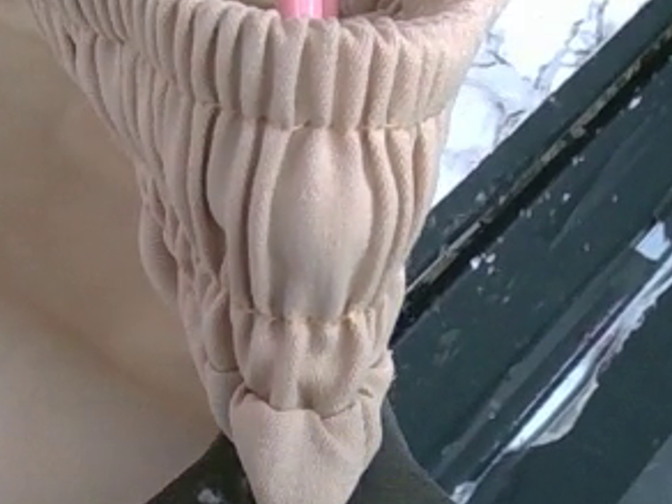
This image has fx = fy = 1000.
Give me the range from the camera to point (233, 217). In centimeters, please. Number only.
8.8
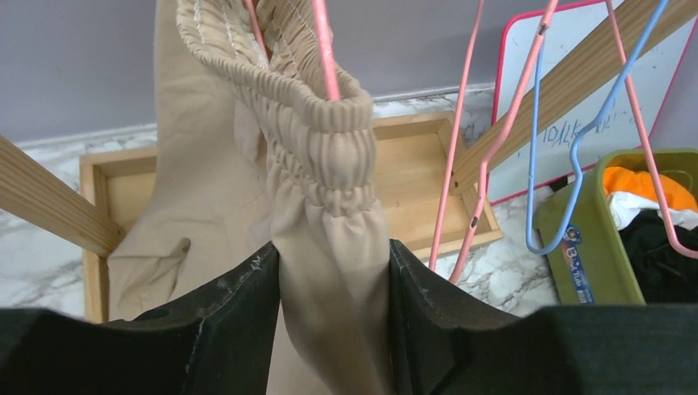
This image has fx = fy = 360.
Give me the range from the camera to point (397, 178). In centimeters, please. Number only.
60.8
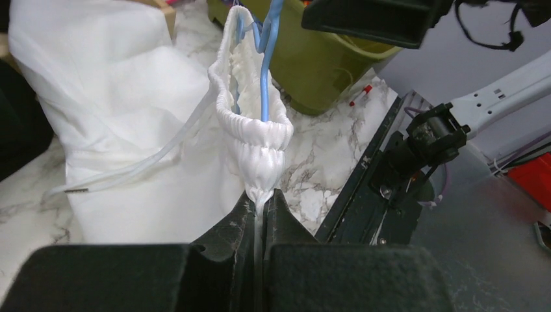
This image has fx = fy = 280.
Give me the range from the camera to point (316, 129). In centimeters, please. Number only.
53.2
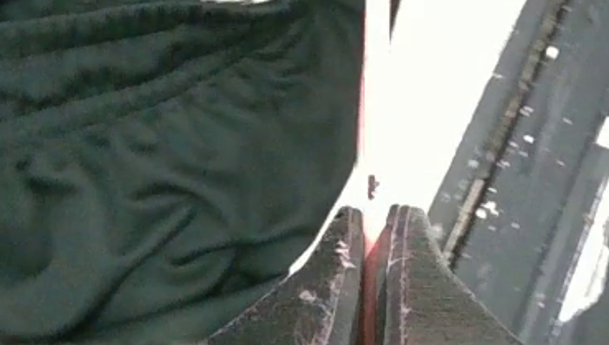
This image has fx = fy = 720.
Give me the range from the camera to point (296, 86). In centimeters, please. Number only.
28.8
